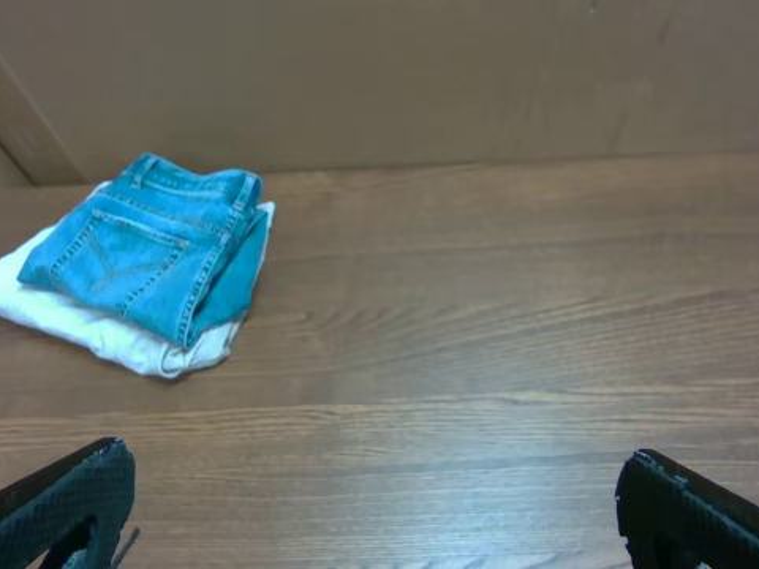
> Which vertical edge of the picture, right or left, is nearest to the pocket @ (119, 255)?
Left
> Facing the lens head-on, would the denim @ (151, 253) be off to your left or right?
Right
> Which direction, left or right, would you tug the pocket @ (119, 255) to get it nearer the middle of the image?
Right
